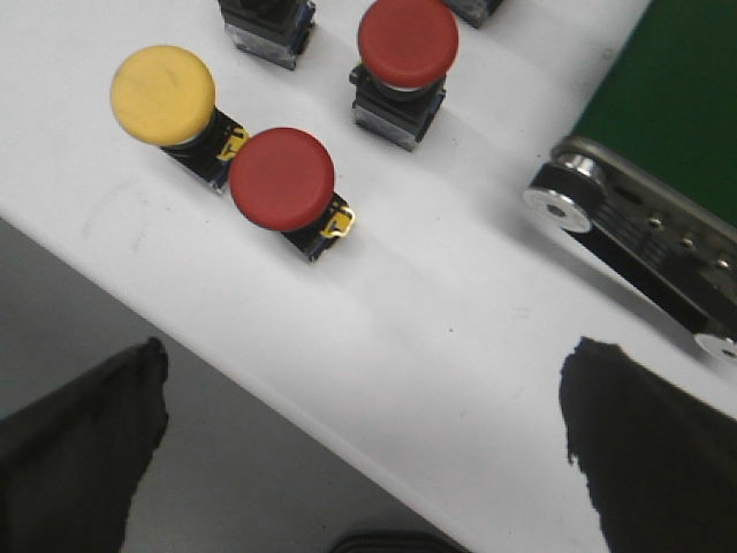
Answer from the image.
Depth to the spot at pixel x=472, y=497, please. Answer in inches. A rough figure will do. Its depth is about 10 in.
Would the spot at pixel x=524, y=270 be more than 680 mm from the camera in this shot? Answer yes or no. No.
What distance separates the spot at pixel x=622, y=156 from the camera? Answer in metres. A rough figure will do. Estimated at 0.21 m.
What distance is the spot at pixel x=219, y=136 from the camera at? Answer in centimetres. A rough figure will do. It's roughly 24 cm from the lens.
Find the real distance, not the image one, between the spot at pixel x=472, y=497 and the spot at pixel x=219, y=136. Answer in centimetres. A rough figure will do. That's roughly 19 cm.
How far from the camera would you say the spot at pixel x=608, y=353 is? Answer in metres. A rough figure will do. Roughly 0.09 m from the viewpoint.
